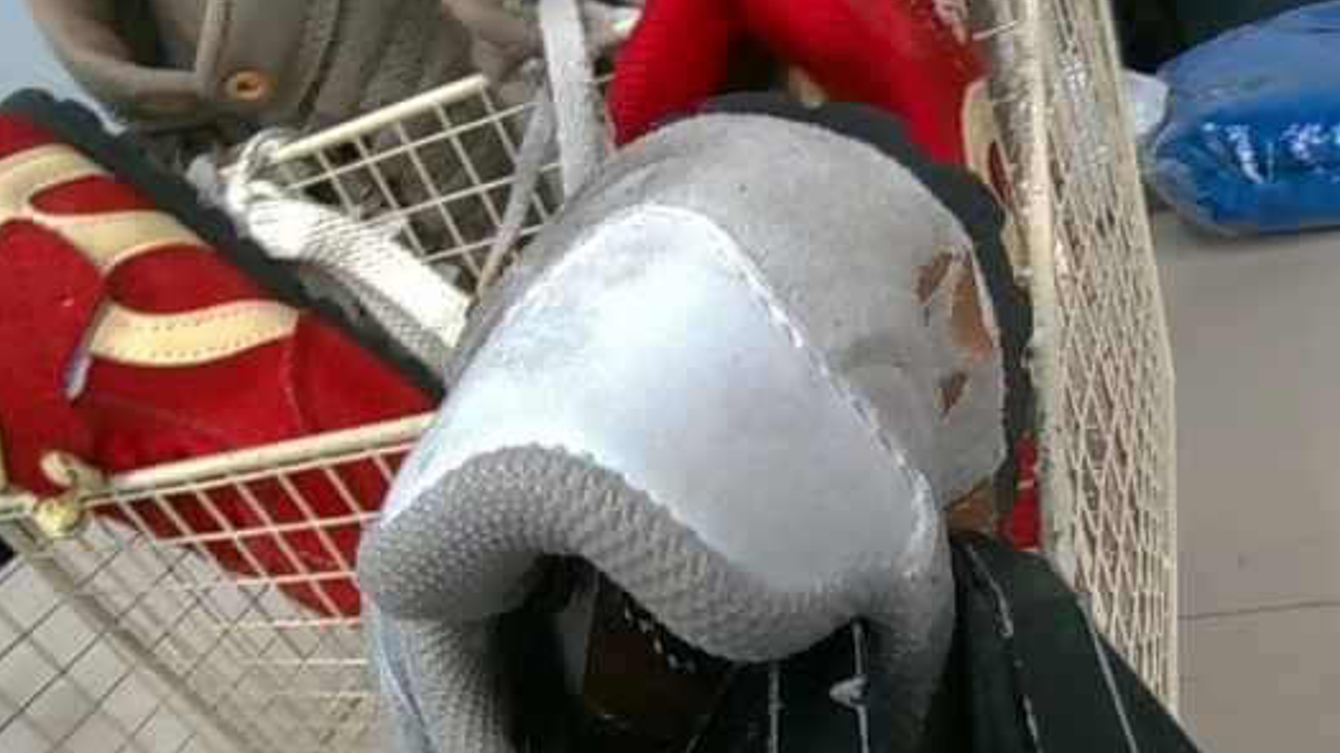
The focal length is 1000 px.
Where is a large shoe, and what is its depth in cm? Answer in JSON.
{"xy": [721, 412], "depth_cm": 6.2}
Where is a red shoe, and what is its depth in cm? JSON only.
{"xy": [149, 343], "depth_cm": 19.3}
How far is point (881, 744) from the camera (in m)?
0.061
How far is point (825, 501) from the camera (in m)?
0.065
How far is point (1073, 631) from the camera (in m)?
0.072
